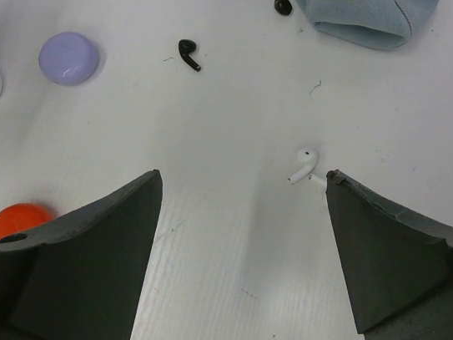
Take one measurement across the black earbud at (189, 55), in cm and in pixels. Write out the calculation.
True size: about 2.5 cm
Endpoints: (186, 39), (191, 66)
Size in the image = sqrt((191 - 186)^2 + (66 - 39)^2) = 27 px
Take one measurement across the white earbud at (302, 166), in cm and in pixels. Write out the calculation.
True size: about 2.8 cm
Endpoints: (298, 180), (310, 148)
Size in the image = sqrt((310 - 298)^2 + (180 - 148)^2) = 34 px
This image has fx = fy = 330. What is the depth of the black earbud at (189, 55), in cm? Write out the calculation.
Depth = focal length * true size / size in the image = 330 * 2.5 / 27 = 30.6 cm
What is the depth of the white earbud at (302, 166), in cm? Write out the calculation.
Depth = focal length * true size / size in the image = 330 * 2.8 / 34 = 27.2 cm
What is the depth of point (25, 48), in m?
0.30
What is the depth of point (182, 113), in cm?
28.2
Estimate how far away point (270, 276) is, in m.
0.24
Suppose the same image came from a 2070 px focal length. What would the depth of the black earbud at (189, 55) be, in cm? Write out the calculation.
Depth = focal length * true size / size in the image = 2070 * 2.5 / 27 = 191.7 cm
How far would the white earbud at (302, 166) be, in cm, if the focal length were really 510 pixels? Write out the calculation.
Depth = focal length * true size / size in the image = 510 * 2.8 / 34 = 42.0 cm
